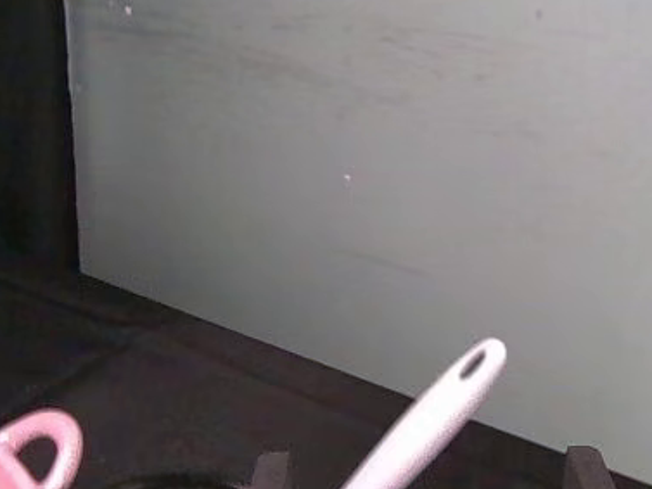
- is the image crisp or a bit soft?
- It's a bit soft and grainy, with little fine detail.
- Which object, the spot at [23, 389] or the spot at [429, 336], has more distance to the camera?
- Between the spot at [23, 389] and the spot at [429, 336], the more distant from the lens is the spot at [429, 336].
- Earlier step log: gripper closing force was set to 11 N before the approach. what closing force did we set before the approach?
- It was set to 11 N.
- Estimate depth: the spot at [383, 469]. [cm] Roughly is fine.
- The spot at [383, 469] lies at roughly 20cm from the camera.
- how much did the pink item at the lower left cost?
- Can't tell its price from a photo.
- Depth of the spot at [56, 303] from the viewer? [cm] Roughly is fine.
- In camera coordinates, the spot at [56, 303] has a depth of 55cm.
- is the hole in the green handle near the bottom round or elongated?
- The handle is white rather than green, and its hole is elongated.
